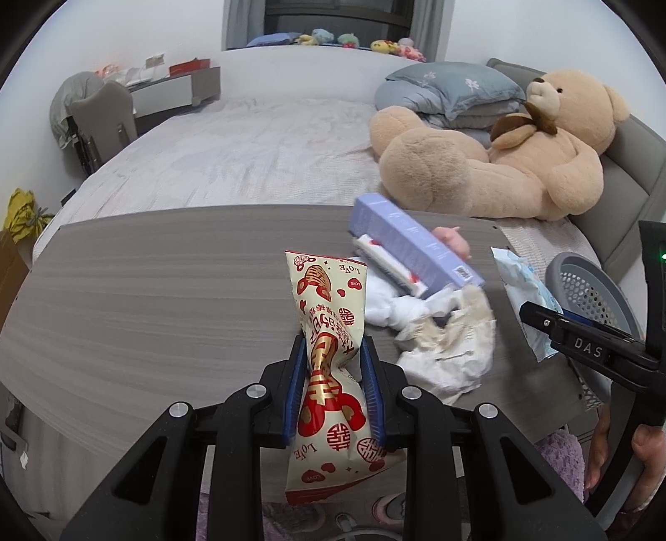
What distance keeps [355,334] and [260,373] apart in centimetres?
9.5

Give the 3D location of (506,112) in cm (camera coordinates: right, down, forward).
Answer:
(80.0, -74.2, 81.8)

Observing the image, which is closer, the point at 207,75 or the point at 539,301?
the point at 539,301

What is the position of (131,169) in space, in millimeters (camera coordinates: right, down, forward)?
(-658, -339, 601)

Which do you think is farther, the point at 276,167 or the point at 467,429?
the point at 276,167

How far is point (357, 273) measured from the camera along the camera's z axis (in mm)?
136

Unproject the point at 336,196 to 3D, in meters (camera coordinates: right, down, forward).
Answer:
(0.008, -0.155, 0.526)

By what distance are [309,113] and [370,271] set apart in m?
1.15

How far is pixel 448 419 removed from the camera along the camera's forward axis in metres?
0.06

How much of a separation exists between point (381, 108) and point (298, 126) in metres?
0.57

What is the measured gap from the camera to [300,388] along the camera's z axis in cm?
8.8

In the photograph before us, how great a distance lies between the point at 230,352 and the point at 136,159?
36.07 inches

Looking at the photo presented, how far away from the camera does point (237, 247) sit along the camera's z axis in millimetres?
258

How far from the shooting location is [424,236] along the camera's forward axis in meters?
0.23

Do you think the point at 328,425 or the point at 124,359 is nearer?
the point at 328,425

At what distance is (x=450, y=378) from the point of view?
0.15 meters

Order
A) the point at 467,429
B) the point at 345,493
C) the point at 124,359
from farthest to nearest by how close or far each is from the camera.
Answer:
the point at 124,359, the point at 345,493, the point at 467,429

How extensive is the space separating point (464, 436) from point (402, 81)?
1504 mm

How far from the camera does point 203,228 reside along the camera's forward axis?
0.902 feet

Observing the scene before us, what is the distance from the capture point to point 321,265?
13.2cm

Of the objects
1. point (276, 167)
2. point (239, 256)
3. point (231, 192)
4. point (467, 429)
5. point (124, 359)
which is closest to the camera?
point (467, 429)

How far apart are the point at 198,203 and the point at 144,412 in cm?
44.8

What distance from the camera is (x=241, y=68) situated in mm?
1213
